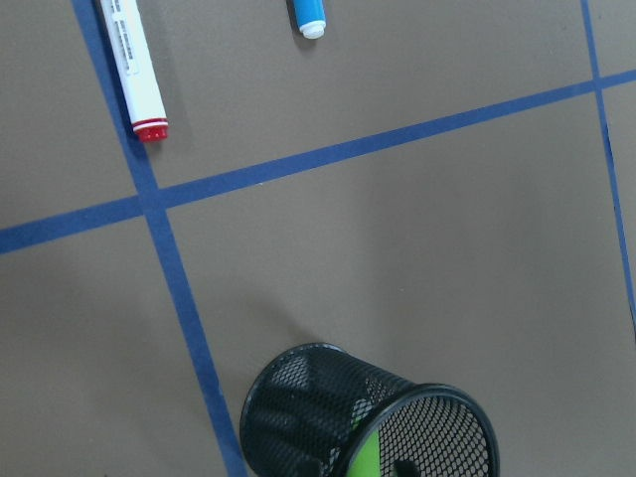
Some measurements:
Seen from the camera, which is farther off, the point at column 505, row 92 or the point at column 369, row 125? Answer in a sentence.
It would be the point at column 505, row 92.
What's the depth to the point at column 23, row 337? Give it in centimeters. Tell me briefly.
Depth: 19.5 cm.
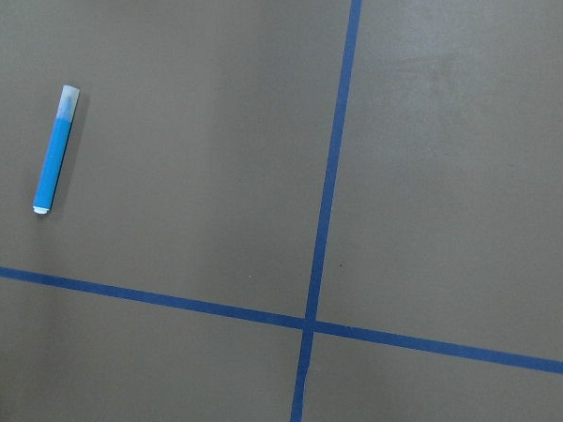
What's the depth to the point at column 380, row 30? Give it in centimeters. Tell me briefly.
Depth: 41.1 cm.
